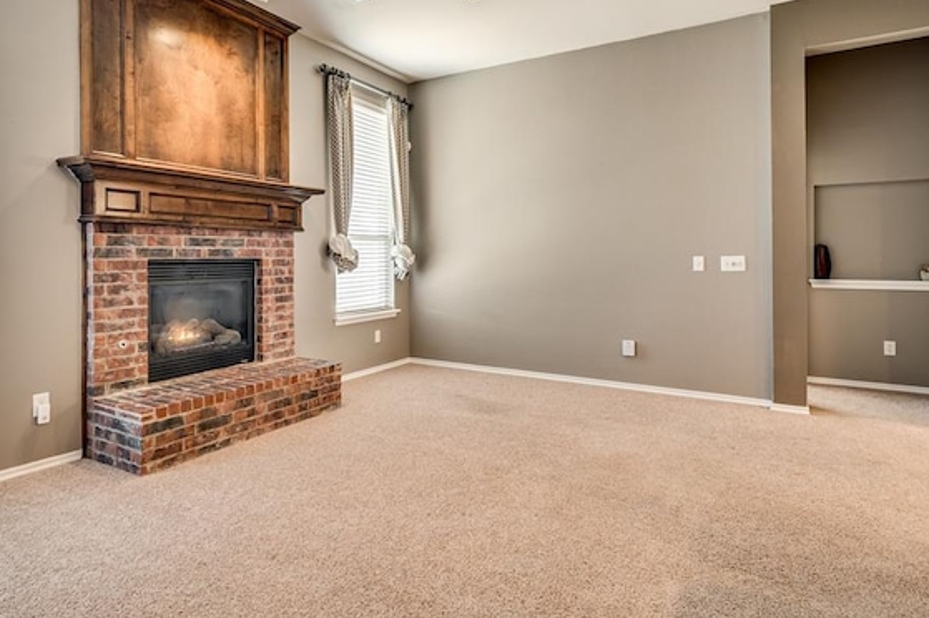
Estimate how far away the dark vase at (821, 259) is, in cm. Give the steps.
Opposite edges: (822, 243), (822, 279)
True size ≈ 33.1 cm
Apparent size = 279 − 243 = 36 px
Focal length ≈ 560 px
Distance = focal length × true size ÷ apparent size = 560 × 33.1 ÷ 36 = 514.9 cm
